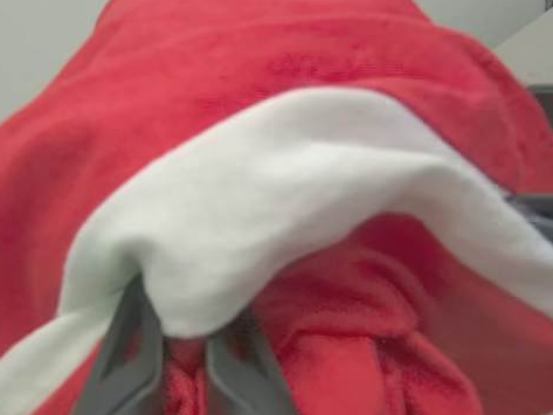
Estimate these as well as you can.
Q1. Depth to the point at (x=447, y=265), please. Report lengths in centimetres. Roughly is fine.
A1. It's 11 cm away.

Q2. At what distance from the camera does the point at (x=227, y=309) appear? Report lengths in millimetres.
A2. It's 87 mm away.

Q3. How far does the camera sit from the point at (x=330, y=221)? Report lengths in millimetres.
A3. 94 mm or so.

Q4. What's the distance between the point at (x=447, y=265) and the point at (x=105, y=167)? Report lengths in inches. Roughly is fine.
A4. Around 3 in, point to point.

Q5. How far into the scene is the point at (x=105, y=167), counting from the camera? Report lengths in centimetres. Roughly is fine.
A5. Somewhere near 10 cm.

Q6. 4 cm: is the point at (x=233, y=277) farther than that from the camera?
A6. yes

